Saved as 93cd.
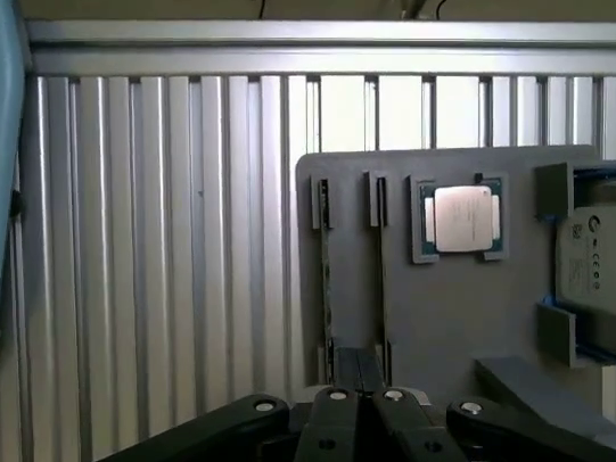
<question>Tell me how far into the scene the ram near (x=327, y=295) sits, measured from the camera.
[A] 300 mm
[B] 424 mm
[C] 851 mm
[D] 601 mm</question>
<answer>A</answer>
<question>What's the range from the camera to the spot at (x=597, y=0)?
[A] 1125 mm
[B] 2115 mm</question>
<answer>A</answer>
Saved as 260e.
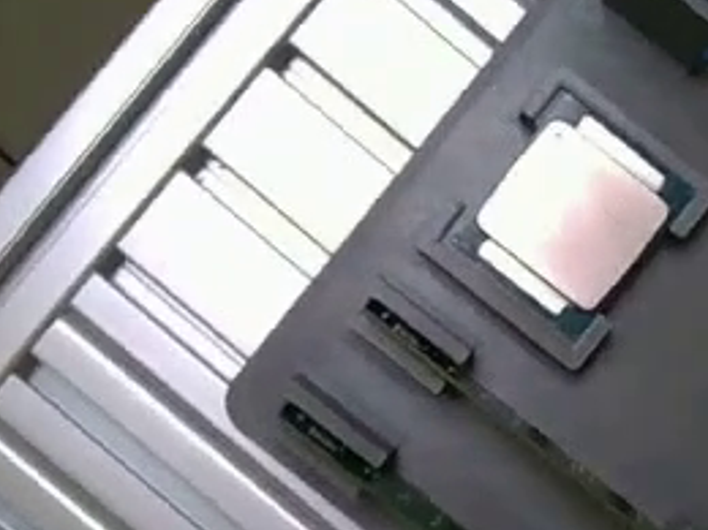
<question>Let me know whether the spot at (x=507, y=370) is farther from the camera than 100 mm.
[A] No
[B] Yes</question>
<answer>B</answer>
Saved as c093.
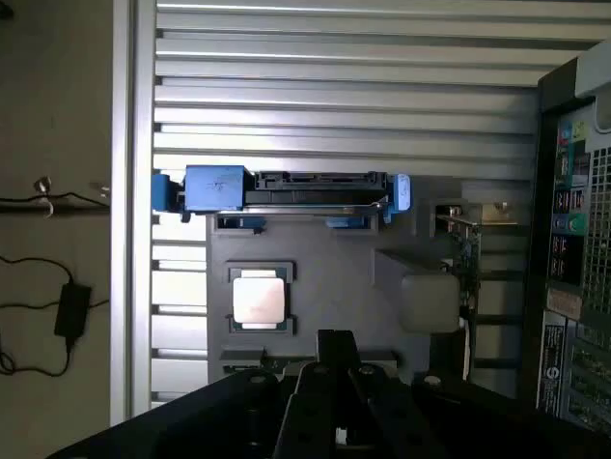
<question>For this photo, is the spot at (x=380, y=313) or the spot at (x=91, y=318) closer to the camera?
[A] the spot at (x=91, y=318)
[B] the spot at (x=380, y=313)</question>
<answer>B</answer>
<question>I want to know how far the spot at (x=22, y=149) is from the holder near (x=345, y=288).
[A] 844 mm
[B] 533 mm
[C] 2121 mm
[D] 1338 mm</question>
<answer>D</answer>
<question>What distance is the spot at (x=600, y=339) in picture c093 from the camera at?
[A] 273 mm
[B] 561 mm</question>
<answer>A</answer>
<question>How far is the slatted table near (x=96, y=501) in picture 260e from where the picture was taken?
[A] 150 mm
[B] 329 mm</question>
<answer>B</answer>
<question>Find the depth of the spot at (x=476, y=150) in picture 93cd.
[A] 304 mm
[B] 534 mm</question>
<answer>A</answer>
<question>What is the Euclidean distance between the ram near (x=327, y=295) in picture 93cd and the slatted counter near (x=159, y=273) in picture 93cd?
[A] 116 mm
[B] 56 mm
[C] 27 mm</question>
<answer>A</answer>
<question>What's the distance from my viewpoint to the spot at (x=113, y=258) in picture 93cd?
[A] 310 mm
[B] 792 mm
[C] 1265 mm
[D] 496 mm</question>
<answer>A</answer>
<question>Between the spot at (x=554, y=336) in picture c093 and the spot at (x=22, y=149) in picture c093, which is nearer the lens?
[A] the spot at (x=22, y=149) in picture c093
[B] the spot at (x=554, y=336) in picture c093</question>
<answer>B</answer>
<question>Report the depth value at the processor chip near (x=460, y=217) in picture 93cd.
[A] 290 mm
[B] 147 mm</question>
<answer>A</answer>
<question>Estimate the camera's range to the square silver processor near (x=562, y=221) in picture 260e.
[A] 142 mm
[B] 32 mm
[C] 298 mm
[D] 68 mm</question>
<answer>C</answer>
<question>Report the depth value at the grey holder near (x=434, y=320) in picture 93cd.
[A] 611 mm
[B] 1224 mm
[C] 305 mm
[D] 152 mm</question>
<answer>C</answer>
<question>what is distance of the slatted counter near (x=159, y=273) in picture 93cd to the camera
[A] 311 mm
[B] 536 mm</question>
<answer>A</answer>
